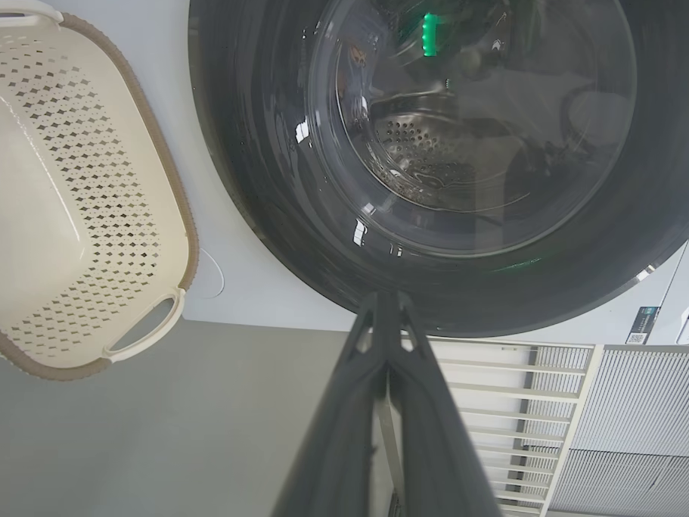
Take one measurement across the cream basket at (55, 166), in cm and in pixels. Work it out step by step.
True span ≈ 29.7 cm
Opposite edges: (55, 11), (55, 378)
Span in the image = 378 − 11 = 367 px
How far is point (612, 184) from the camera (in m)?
0.33
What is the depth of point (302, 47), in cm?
32.7
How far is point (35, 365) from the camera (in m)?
0.28
